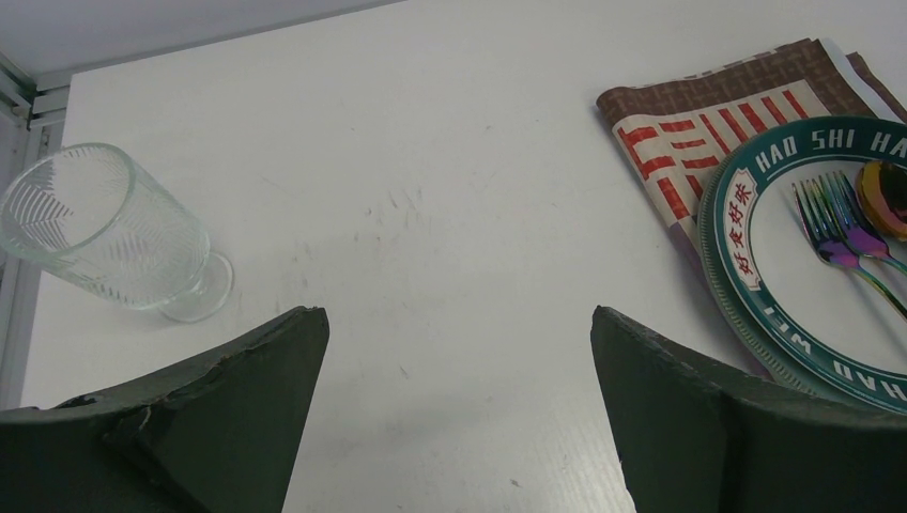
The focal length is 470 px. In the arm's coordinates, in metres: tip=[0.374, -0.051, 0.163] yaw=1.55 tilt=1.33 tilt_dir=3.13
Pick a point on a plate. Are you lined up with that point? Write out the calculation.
Plate: at (820, 315)
Where the gripper would land, going straight down: (467, 397)
Error right in the image ~ 0.208 m
Error up in the image ~ 0.041 m
Image right, in the arm's axes = (cos(yaw), sin(yaw)) = (cos(1.55), sin(1.55)) = (0.021, 1.000)
Image up, in the arm's axes = (-sin(yaw), cos(yaw)) = (-1.000, 0.021)
Move = error right * image right + error up * image up = 0.208 * (0.021, 1.000) + 0.041 * (-1.000, 0.021) = (-0.037, 0.209) m
New position = tip + move = (0.374, -0.051) + (-0.037, 0.209) = (0.337, 0.158) m
Length of the move = sqrt((-0.037)**2 + 0.209**2) = 0.212 m
Lined up (within 0.02 m)? 0.212 >= 0.02, so no
